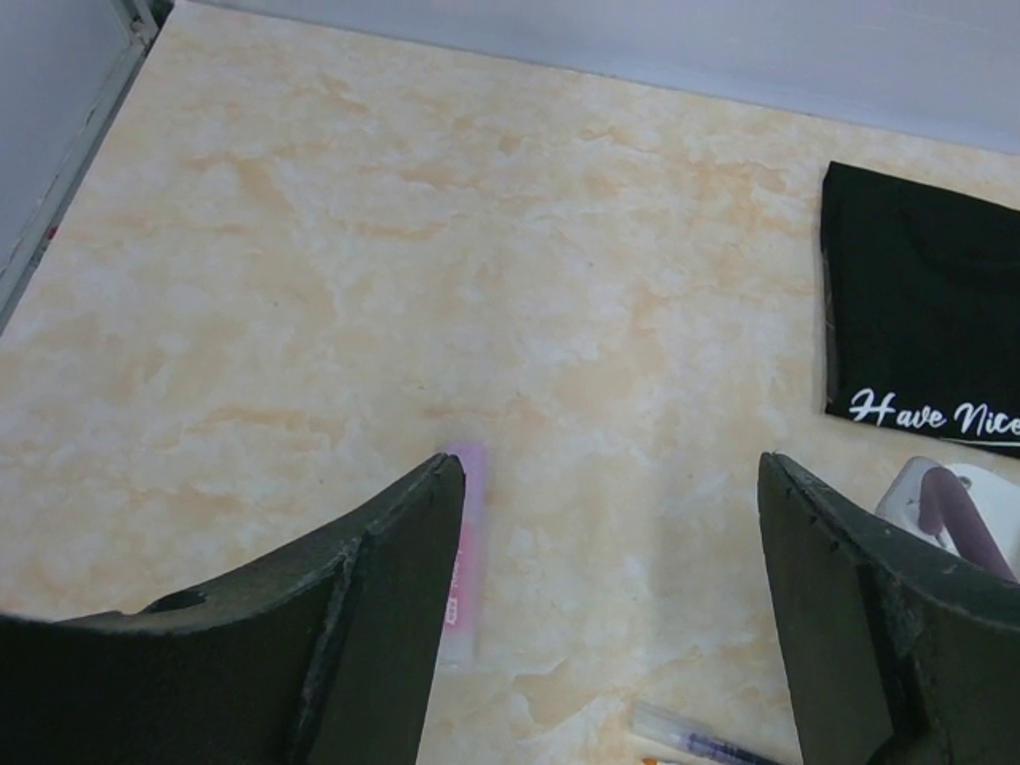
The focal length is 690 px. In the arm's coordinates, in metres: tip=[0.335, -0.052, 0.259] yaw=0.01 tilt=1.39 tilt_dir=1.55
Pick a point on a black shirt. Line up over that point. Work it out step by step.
Black shirt: at (998, 319)
Where the gripper would land: (533, 646)
Error right in the image ≈ 0.309 m
Error up in the image ≈ 0.219 m
Image right, in the arm's axes = (cos(yaw), sin(yaw)) = (cos(0.01), sin(0.01)) = (1.000, 0.010)
Image up, in the arm's axes = (-sin(yaw), cos(yaw)) = (-0.010, 1.000)
Move = error right × image right + error up × image up = 0.309 × (1.000, 0.010) + 0.219 × (-0.010, 1.000) = (0.307, 0.222) m
Target = tip + move = (0.335, -0.052) + (0.307, 0.222) = (0.642, 0.170) m
Distance to move = √(0.307² + 0.222²) = 0.379 m
Lined up before the move (within 0.02 m)? 0.379 ≥ 0.02, so no
